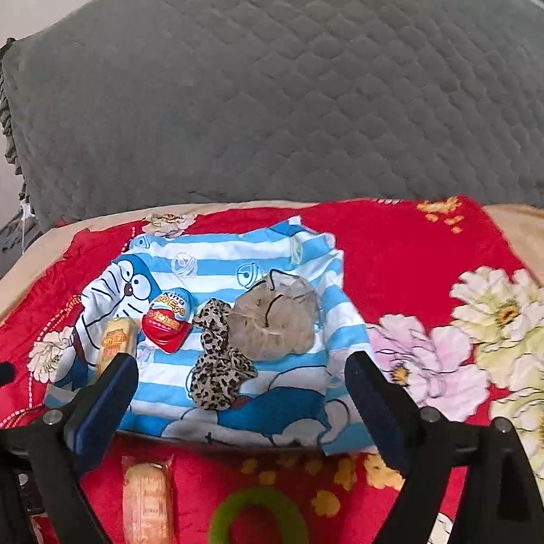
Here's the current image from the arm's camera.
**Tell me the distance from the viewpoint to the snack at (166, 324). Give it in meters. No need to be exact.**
0.29 meters

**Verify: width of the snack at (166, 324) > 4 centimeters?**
yep

